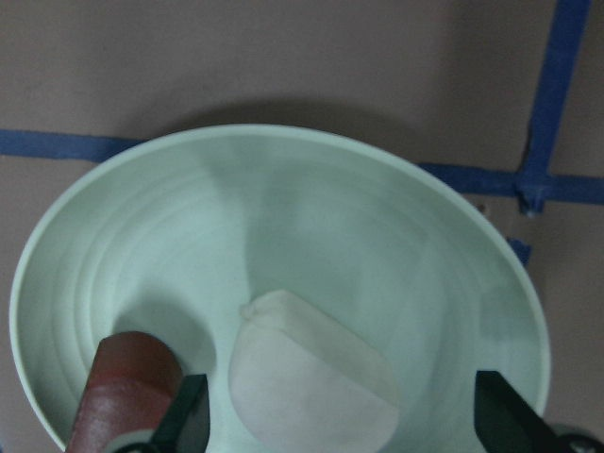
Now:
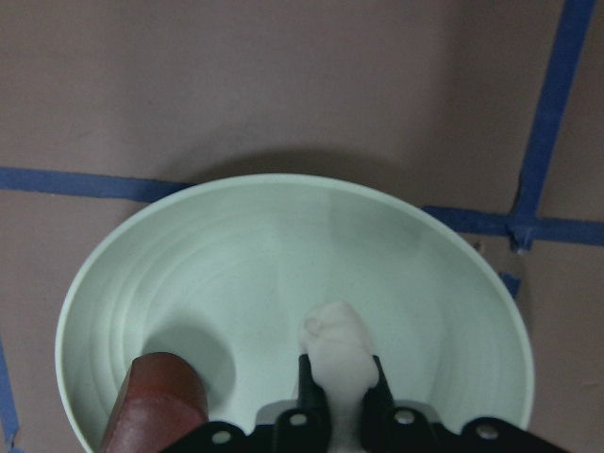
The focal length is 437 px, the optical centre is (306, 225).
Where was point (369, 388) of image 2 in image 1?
on the gripper
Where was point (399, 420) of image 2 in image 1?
on the gripper
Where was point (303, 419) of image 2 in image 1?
on the gripper
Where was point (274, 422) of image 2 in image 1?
on the gripper
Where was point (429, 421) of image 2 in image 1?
on the gripper
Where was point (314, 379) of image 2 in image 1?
on the gripper
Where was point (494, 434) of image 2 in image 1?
on the gripper
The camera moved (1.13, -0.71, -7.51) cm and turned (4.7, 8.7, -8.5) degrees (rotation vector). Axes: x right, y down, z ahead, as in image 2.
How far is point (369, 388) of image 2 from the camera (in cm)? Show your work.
Same point in image 1: it moves with the camera, so can't triangulate
Estimated depth ≈ 13.3 cm
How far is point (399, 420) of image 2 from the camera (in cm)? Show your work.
Same point in image 1: it moves with the camera, so can't triangulate
Estimated depth ≈ 11.2 cm
